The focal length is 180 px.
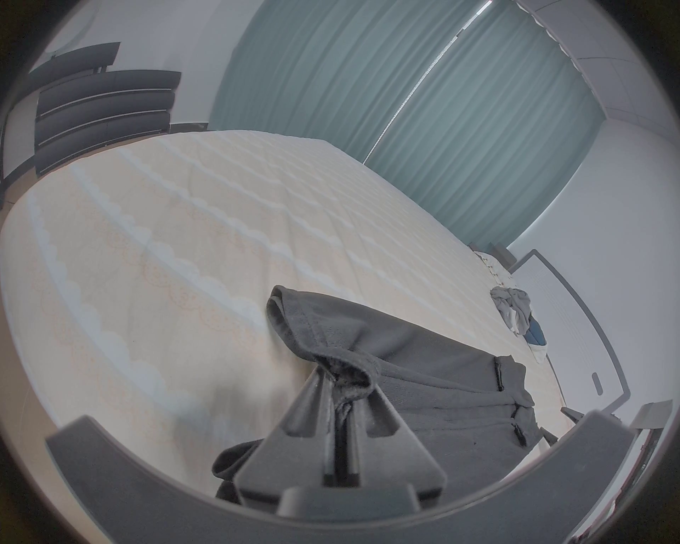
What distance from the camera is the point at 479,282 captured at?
666 millimetres

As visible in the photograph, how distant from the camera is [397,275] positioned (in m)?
0.293

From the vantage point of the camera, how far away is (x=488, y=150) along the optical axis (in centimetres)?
107.8

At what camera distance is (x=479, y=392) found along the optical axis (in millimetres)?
182

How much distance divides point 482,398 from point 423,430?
0.141m

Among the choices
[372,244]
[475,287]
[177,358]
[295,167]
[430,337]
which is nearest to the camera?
[177,358]

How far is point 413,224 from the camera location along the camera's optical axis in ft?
2.042

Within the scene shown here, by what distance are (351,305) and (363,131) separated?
159.0 cm

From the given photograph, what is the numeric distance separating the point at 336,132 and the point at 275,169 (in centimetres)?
133.9

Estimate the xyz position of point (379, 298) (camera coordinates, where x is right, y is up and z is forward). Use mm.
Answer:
(51, -33, 228)

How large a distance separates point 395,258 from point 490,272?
1376 mm

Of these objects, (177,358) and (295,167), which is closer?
(177,358)

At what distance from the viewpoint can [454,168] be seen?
125.6 centimetres

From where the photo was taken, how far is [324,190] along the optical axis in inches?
14.83

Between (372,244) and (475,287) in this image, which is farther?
(475,287)

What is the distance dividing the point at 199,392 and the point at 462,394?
0.250 m

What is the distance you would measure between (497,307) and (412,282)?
610 mm

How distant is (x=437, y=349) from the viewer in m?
0.207

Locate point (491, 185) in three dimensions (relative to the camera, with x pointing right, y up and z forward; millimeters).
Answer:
(1361, 778, 1240)

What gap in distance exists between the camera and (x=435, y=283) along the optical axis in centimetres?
36.5

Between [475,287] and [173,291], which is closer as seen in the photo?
[173,291]

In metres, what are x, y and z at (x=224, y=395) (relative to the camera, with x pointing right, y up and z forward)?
(-0.066, -0.071, 0.083)

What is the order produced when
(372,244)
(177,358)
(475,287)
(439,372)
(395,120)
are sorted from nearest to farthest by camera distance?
(177,358), (439,372), (372,244), (475,287), (395,120)
